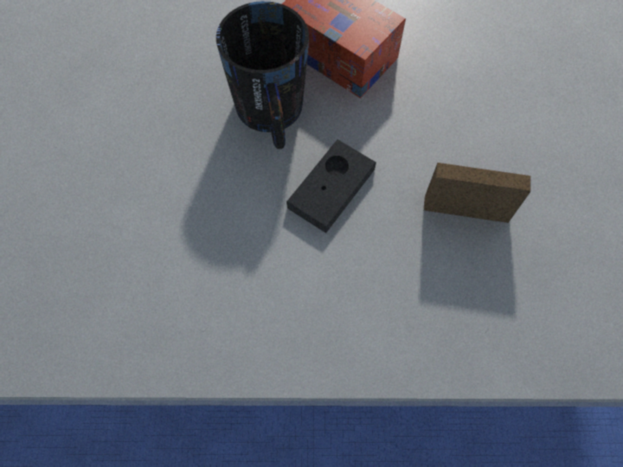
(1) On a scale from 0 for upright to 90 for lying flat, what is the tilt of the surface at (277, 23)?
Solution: 3 degrees
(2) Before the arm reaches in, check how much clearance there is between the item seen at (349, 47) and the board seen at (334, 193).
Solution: 62 mm
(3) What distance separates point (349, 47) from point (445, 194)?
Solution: 168 mm
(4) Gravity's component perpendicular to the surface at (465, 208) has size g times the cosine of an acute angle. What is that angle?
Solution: 90 degrees
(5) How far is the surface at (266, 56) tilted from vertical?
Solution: 4 degrees
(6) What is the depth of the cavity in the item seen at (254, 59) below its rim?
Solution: 94 mm
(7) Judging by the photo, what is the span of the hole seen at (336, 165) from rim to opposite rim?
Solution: 22 mm
